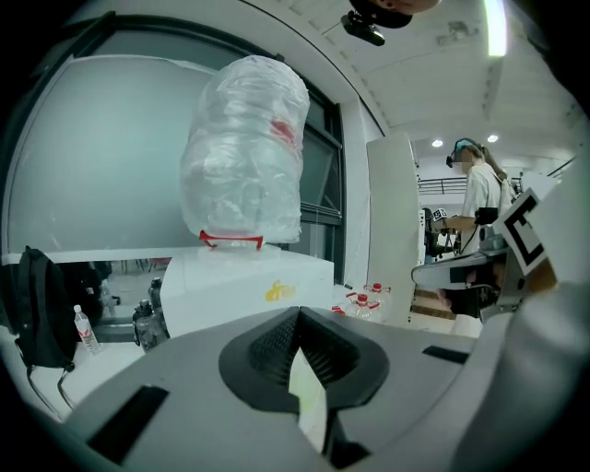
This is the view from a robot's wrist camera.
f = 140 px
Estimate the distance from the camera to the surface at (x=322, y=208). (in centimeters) 118.0 centimeters.
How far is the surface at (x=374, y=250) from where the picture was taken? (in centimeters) 117.5 centimeters.
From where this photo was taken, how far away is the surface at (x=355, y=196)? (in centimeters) 130.1 centimeters.
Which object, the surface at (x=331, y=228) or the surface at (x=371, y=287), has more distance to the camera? The surface at (x=331, y=228).
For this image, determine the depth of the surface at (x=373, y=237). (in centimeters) 118.2 centimeters.
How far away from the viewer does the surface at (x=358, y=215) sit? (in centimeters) 128.3 centimeters.
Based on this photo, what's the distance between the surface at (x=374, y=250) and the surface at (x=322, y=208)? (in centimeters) 61.5 centimeters.
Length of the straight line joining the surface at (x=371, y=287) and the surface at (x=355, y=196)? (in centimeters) 87.5 centimeters.
